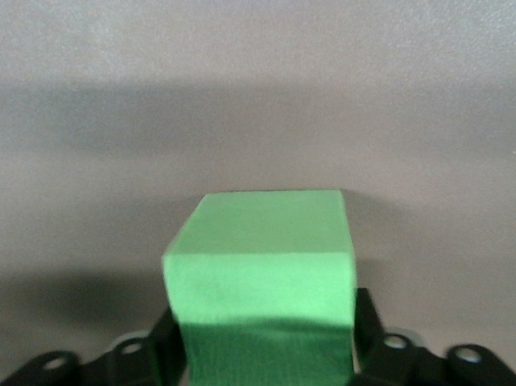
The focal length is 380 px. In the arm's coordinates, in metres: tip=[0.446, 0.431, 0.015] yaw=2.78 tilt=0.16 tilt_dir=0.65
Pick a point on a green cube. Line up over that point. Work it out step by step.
Green cube: pixel (263, 270)
Where the gripper would land: (274, 302)
Offset right in the image ~ 0.002 m
Offset up in the image ~ 0.036 m
Image right, in the arm's axes = (cos(yaw), sin(yaw)) = (cos(2.78), sin(2.78)) = (-0.935, 0.354)
Image up, in the arm's axes = (-sin(yaw), cos(yaw)) = (-0.354, -0.935)
Move = offset right * image right + offset up * image up = 0.002 * (-0.935, 0.354) + 0.036 * (-0.354, -0.935) = (-0.015, -0.033) m
Goal = tip + move = (0.446, 0.431) + (-0.015, -0.033) = (0.431, 0.398) m
Distance to move = sqrt((-0.015)**2 + (-0.033)**2) = 0.036 m
Lined up already (within 0.02 m)? 0.036 >= 0.02, so no
